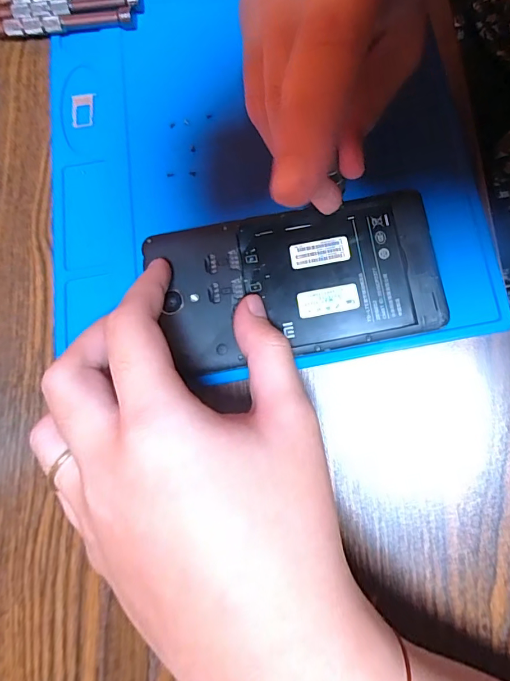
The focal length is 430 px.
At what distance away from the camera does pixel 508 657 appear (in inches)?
8.43

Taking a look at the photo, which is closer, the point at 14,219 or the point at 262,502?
the point at 262,502

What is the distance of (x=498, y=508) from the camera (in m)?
0.21

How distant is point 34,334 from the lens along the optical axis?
0.818ft

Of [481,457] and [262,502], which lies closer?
[262,502]

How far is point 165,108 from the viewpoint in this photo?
232 mm

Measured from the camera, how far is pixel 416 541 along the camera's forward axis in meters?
0.22

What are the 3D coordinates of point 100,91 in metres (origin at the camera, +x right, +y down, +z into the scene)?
(-0.091, -0.149, 0.237)

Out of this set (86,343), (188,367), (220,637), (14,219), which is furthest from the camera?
(14,219)

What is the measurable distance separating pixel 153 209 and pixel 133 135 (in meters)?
0.05

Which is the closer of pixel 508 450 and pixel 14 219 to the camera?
pixel 508 450

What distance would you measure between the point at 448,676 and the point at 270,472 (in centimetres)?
9.1

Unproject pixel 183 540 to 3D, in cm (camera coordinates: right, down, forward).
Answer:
(-1.9, 5.5, 16.1)

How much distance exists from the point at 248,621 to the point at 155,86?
0.814ft

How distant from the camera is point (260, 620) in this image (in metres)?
0.16

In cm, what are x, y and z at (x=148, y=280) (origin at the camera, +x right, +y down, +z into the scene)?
(-4.6, -3.2, 20.1)

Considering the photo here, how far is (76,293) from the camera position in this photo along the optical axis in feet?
0.79

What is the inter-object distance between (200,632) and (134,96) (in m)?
0.24

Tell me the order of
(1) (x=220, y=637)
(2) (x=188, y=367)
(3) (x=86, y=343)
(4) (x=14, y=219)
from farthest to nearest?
(4) (x=14, y=219)
(2) (x=188, y=367)
(3) (x=86, y=343)
(1) (x=220, y=637)

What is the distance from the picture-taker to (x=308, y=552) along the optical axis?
0.528 ft

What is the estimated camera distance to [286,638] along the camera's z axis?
0.508 feet

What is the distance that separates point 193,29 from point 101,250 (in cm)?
14.6

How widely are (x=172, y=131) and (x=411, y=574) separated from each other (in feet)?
0.82
